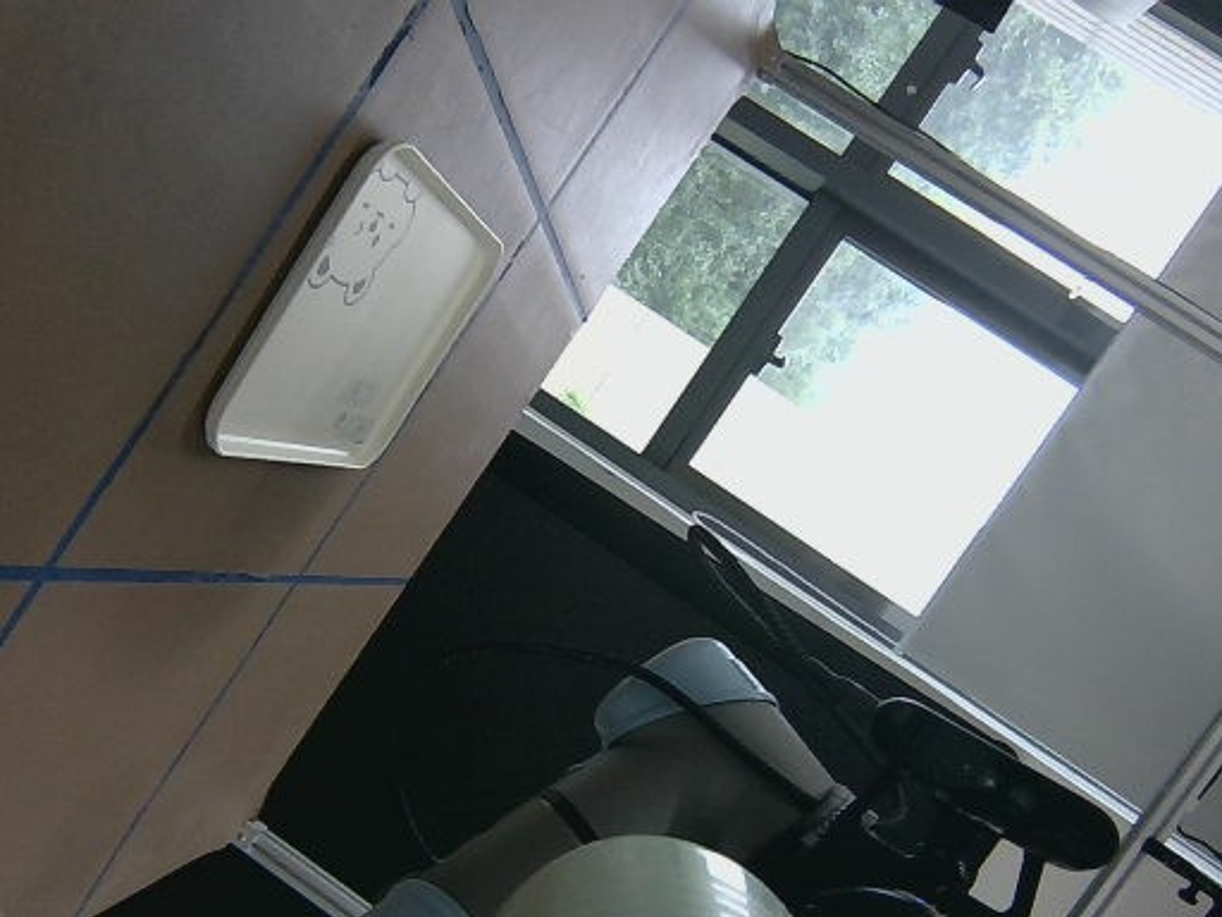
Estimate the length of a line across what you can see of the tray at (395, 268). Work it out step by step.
Real span: about 22.3 cm
Opposite edges: (280, 459), (447, 183)
Span in pixels = sqrt((447 - 280)^2 + (459 - 183)^2) = 323 px
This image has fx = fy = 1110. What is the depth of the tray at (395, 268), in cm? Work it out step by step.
Depth = focal length * real span / span in pixels = 1110 * 22.3 / 323 = 76.6 cm
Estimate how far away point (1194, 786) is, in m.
1.391
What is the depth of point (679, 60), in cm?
107.8
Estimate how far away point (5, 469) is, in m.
0.524
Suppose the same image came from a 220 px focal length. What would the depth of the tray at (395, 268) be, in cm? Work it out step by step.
Depth = focal length * real span / span in pixels = 220 * 22.3 / 323 = 15.2 cm
